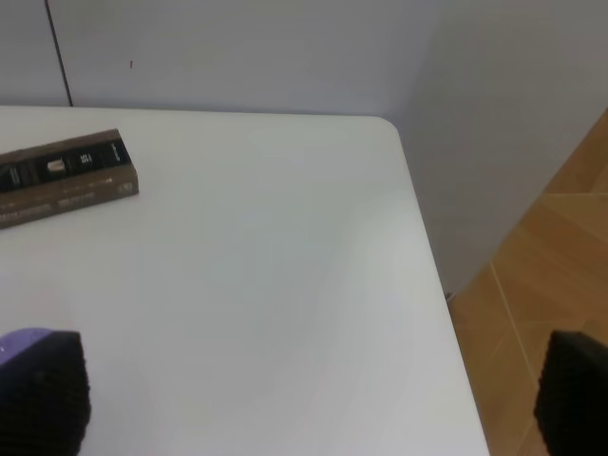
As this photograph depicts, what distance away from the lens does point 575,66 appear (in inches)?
27.87

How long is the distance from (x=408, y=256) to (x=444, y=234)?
479 millimetres

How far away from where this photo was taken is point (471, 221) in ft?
3.411

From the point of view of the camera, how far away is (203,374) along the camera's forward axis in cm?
50.5

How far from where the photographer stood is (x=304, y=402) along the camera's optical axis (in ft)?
1.659

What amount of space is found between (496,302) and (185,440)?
120.4 centimetres

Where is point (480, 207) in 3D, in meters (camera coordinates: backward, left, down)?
(-0.998, -0.299, -0.036)

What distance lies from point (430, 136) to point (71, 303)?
1.655 ft

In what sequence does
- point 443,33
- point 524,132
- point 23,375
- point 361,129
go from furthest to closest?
point 524,132
point 361,129
point 443,33
point 23,375

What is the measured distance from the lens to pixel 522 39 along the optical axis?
657mm

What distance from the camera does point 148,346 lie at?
0.511 m

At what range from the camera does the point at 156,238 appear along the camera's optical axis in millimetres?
575

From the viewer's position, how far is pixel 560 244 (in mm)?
1671

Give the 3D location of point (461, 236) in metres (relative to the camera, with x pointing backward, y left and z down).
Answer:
(-1.085, -0.290, 0.014)

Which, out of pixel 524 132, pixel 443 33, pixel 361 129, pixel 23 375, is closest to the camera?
pixel 23 375

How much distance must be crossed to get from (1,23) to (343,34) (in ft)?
1.094

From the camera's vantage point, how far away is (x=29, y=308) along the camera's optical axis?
0.513m

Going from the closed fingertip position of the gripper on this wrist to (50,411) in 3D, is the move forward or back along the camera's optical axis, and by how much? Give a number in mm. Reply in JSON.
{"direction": "back", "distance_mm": 24}

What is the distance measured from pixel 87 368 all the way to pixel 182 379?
407 millimetres

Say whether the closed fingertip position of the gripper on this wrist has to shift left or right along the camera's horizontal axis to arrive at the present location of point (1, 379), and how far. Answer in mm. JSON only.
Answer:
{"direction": "left", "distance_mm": 50}

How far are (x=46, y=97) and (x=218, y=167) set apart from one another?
202 millimetres

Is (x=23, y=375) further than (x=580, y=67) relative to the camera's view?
No

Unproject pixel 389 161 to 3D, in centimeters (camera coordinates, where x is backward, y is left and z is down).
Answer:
(-68.9, -9.9, -7.9)

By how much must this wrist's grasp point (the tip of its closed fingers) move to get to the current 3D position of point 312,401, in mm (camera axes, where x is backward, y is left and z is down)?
(-387, -3, 121)

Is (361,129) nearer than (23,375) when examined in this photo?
No

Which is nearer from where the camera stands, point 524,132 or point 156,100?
point 156,100

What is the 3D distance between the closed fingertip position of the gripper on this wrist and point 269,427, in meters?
0.395
